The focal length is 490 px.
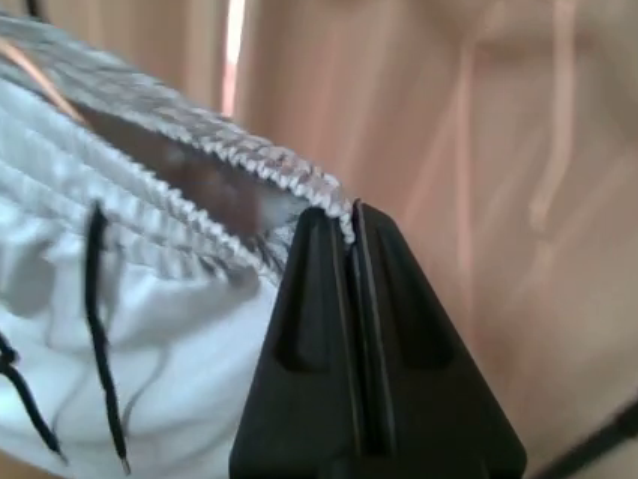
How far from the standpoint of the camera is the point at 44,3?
675 millimetres

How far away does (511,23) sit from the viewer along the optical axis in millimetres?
486

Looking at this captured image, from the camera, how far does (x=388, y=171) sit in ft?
2.150

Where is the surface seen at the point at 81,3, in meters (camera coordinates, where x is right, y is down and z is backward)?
(-0.327, -0.325, -0.657)

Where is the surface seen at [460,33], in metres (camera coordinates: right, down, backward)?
(0.147, -0.215, -0.507)

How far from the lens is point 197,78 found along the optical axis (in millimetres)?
646

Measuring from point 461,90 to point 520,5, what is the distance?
10.4 centimetres

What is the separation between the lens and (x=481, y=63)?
0.521 meters

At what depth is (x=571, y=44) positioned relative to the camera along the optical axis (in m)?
0.482

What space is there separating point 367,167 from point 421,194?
8.2 cm

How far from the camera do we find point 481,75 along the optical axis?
1.738 feet

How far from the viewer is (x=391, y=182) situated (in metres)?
0.666

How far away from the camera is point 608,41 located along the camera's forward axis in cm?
46.9

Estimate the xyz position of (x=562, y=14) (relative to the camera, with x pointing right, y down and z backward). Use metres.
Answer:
(0.233, -0.216, -0.466)
